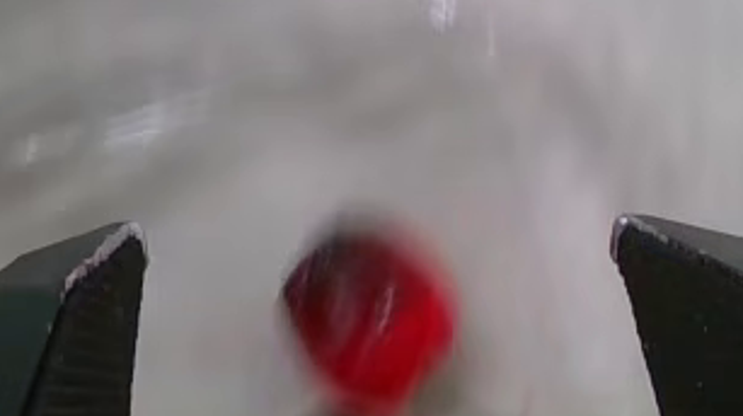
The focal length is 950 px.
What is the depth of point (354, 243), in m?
0.182
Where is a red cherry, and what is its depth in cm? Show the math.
Pixel: (371, 305)
Endpoints: (309, 252), (428, 371)
Apparent size = sqrt((428 - 309)^2 + (371 - 252)^2) = 168 px
Actual size ≈ 3.2 cm
Depth = focal length * actual size / apparent size = 950 * 3.2 / 168 = 18.1 cm
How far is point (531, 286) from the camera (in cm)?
18.2
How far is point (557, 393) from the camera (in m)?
0.180
